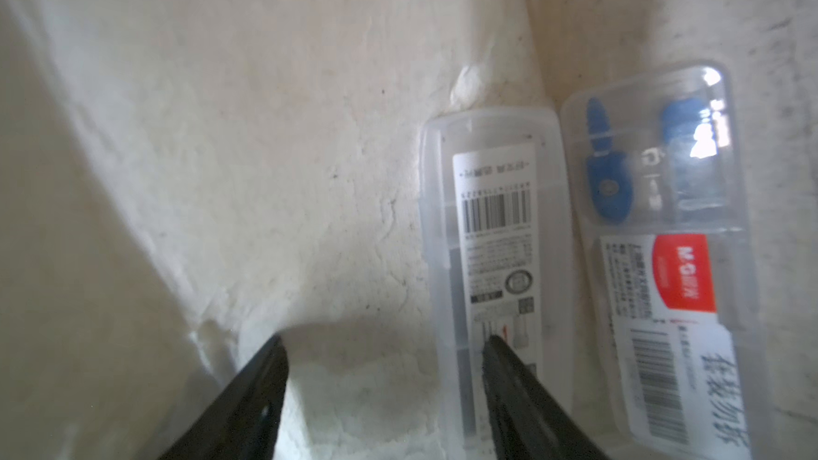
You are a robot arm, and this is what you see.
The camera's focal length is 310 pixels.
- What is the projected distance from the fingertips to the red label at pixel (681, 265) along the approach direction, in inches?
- 0.3 inches.
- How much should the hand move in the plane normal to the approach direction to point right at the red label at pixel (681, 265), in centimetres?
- 8.3 centimetres right, 3.0 centimetres up.
